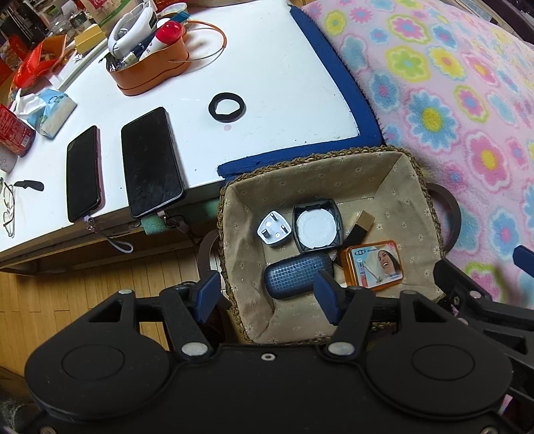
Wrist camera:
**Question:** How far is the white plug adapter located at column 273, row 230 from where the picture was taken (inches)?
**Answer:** 12.1 inches

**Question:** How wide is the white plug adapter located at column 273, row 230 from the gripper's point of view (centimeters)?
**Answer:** 3.8 centimeters

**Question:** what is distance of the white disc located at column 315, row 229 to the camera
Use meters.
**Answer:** 0.318 meters

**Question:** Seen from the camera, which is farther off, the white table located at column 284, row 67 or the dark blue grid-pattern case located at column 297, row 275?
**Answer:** the white table

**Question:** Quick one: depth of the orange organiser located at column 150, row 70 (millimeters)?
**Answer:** 314 millimeters

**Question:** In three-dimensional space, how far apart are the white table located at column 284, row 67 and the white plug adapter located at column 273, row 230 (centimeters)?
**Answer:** 25.3 centimeters

